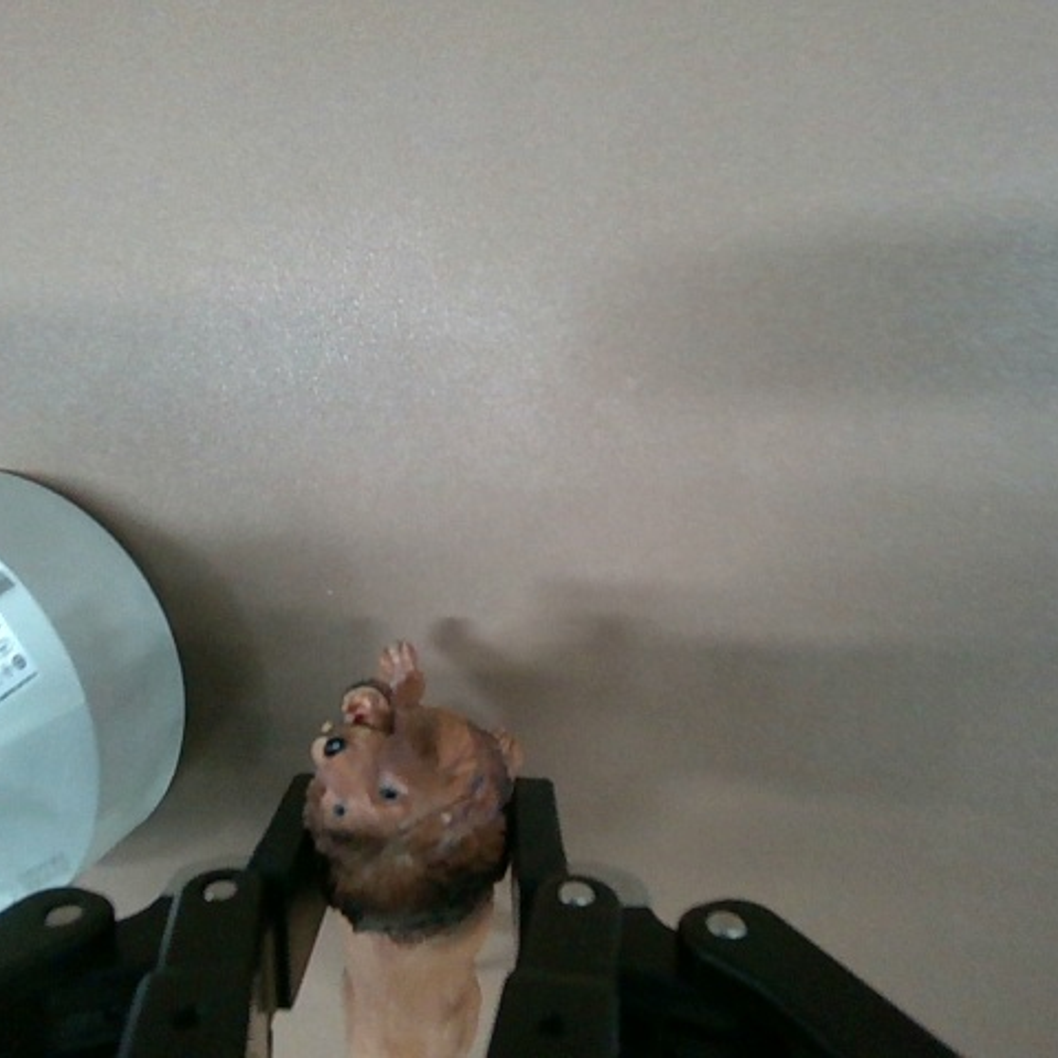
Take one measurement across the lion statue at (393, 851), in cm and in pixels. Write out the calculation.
Actual size ≈ 3.0 cm
Opposite edges: (313, 841), (505, 865)
Size in the image = √((505 - 313)² + (865 - 841)²) = 193 px
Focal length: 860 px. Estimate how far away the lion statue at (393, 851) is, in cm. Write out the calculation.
Distance from the camera = focal length · actual size / size in the image = 860 · 3.0 / 193 = 13.4 cm
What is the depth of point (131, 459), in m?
0.22
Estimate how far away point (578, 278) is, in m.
0.18
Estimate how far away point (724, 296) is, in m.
0.18
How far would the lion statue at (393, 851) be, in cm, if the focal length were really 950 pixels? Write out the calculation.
Distance from the camera = focal length · actual size / size in the image = 950 · 3.0 / 193 = 14.8 cm
